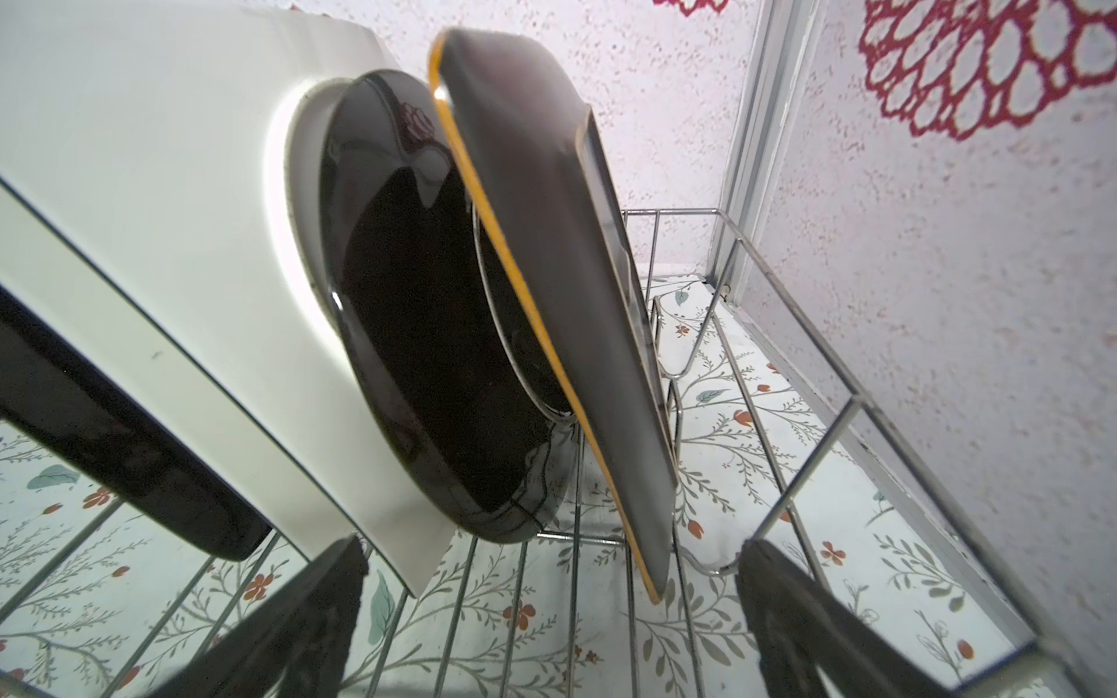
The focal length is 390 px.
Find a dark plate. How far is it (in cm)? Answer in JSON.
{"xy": [401, 260], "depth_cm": 12.5}
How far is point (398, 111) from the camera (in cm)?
14.8
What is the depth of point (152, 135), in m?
0.104
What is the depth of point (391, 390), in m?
0.116
